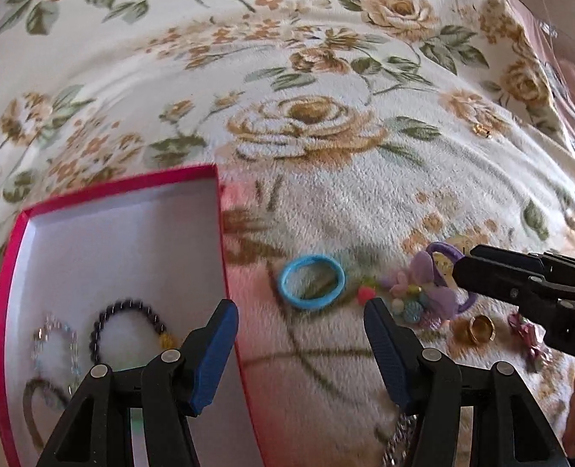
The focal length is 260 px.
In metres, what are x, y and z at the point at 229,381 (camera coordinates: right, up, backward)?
(-0.034, -0.082, -0.129)

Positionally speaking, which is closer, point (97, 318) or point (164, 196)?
point (97, 318)

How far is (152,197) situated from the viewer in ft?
0.630

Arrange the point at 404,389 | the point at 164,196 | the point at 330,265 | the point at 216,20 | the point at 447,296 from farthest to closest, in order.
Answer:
the point at 216,20
the point at 164,196
the point at 330,265
the point at 447,296
the point at 404,389

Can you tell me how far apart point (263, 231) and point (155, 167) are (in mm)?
118

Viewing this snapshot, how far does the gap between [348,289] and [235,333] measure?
8.3 centimetres

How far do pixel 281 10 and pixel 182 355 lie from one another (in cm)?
45.6

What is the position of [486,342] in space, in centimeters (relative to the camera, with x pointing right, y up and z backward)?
(13.7, -7.6, -13.4)

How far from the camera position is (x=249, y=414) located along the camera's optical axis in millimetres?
108

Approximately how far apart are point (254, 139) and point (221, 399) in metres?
0.201

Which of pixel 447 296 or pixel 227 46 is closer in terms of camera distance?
pixel 447 296

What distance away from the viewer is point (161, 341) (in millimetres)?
136

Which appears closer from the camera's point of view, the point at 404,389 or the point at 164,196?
the point at 404,389

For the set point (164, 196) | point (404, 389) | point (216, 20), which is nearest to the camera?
point (404, 389)

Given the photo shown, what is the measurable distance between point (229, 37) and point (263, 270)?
0.356 m

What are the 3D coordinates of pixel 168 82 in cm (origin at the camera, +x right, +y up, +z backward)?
(-15.5, 19.2, -27.5)

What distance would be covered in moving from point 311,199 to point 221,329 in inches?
4.91

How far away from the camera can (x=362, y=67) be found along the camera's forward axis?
313 millimetres

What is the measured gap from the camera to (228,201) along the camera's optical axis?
197 mm

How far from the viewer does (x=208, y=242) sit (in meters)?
0.175

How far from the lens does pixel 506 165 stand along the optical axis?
0.224 meters

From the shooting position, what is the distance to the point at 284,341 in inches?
5.75

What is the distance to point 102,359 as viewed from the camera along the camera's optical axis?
0.421ft
